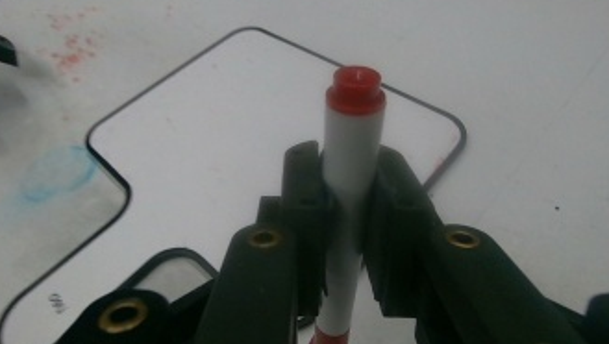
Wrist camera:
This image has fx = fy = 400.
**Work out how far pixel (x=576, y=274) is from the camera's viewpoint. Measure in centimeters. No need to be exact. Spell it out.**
Eighteen centimetres

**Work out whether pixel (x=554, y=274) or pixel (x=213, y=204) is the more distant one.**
Pixel (x=213, y=204)

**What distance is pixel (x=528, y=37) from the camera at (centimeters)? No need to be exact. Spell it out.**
Twenty-eight centimetres

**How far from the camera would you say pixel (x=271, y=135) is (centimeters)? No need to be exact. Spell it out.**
Twenty-five centimetres

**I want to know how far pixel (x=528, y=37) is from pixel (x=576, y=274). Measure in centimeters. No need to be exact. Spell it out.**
Eighteen centimetres

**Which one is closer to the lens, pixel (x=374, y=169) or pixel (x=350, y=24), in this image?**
Pixel (x=374, y=169)

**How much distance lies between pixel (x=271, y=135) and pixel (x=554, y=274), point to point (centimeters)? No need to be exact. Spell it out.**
Seventeen centimetres

